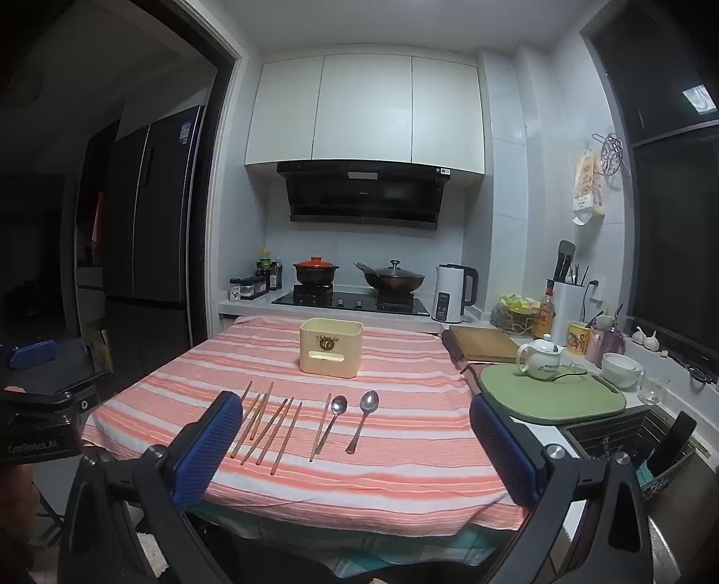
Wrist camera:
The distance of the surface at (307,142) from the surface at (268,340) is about 101.0 centimetres.
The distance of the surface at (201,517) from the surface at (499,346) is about 91.3 centimetres.
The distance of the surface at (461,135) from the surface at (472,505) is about 149.3 centimetres.
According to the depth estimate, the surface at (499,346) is 80.4 centimetres from the camera.
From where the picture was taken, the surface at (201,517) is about 32.8 centimetres away.
